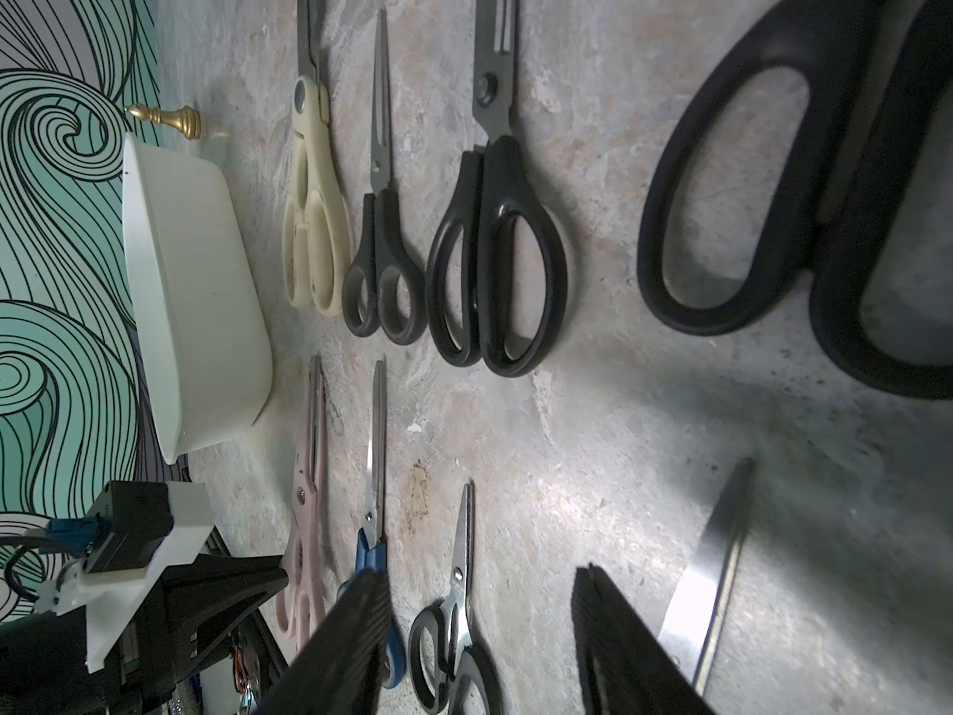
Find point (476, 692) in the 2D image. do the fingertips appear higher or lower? Higher
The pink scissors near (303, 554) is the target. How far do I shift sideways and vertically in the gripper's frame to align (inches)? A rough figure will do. Left: 5 in, then down: 7 in
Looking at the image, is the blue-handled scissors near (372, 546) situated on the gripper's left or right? Left
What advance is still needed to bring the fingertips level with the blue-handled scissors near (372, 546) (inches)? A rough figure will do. 4 in
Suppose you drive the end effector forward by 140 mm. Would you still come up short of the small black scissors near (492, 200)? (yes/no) No
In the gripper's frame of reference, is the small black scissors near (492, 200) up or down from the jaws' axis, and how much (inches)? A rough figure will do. Up: 3 in
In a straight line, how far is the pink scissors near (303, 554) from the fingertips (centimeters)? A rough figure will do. 26 cm
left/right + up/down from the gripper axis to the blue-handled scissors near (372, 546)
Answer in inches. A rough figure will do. Left: 2 in, then down: 4 in
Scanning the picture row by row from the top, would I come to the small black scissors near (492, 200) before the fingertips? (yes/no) Yes
